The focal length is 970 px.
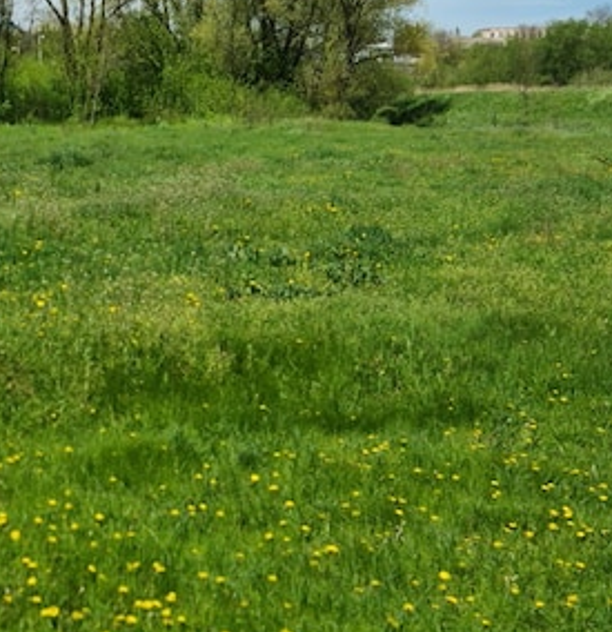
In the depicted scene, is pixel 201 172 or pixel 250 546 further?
pixel 201 172

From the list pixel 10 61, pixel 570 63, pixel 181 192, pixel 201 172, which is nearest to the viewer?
pixel 181 192

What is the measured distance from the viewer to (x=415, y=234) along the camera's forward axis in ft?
47.5

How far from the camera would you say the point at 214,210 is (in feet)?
49.2

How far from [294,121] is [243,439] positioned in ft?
106

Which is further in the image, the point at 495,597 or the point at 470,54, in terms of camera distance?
the point at 470,54

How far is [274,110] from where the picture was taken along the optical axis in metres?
44.1

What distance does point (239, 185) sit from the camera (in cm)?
1850

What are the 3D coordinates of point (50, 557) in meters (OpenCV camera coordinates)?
(-1.40, 1.32, 5.20)

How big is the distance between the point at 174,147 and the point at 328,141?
17.3ft

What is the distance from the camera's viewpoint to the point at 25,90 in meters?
43.1

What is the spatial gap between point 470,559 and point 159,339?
371cm

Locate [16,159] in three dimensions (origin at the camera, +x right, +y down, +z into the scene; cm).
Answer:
(-666, -361, 2212)

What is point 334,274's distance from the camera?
39.2 ft

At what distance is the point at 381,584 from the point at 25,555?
1.97 meters

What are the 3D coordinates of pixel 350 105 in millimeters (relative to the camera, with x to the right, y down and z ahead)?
(2253, -10915, 51144)

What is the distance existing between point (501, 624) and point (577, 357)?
15.7 ft

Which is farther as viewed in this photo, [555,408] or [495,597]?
[555,408]

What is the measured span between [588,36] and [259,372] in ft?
256

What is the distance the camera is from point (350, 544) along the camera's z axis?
5815 mm

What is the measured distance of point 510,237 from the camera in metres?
14.9

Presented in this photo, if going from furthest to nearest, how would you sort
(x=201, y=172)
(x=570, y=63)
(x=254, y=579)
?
(x=570, y=63)
(x=201, y=172)
(x=254, y=579)

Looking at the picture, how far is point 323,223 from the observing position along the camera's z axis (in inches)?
585
